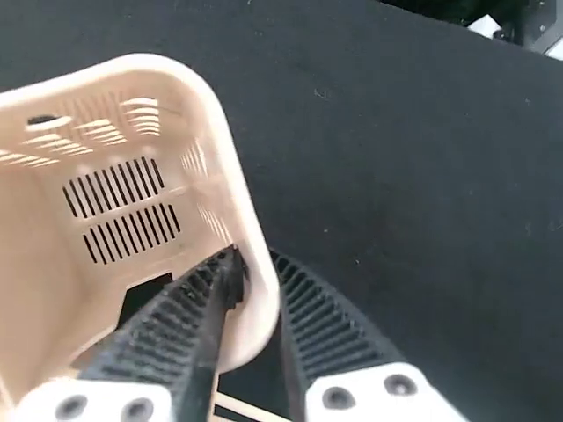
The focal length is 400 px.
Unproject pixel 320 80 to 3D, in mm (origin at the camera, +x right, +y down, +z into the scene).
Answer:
(33, -92, 296)

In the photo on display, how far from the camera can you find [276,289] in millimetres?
110

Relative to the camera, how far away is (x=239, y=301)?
0.398 feet

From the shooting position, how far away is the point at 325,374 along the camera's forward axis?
83mm

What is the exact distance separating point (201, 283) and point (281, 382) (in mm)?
140

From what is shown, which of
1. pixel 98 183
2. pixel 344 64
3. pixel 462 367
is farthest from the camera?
pixel 344 64

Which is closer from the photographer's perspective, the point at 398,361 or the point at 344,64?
the point at 398,361

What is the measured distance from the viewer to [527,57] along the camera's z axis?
31.6cm

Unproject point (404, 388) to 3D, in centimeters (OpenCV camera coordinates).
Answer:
(2.5, 3.6, 7.8)

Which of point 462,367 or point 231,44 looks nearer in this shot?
point 462,367

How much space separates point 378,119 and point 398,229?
0.273ft

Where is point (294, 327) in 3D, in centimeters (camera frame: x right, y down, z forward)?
(0.4, 3.0, 9.6)

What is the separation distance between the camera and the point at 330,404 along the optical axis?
0.075m

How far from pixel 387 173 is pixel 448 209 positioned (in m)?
0.046

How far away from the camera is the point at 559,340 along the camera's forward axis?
24.1cm

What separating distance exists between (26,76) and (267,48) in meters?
0.173

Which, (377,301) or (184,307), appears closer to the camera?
(184,307)

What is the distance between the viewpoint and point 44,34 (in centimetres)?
29.7

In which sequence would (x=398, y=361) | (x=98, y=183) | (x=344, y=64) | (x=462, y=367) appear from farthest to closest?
(x=344, y=64) → (x=462, y=367) → (x=98, y=183) → (x=398, y=361)

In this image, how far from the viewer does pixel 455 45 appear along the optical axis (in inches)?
12.44

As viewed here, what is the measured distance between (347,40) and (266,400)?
0.850ft

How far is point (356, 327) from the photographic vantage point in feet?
0.309

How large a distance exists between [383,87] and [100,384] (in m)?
0.277
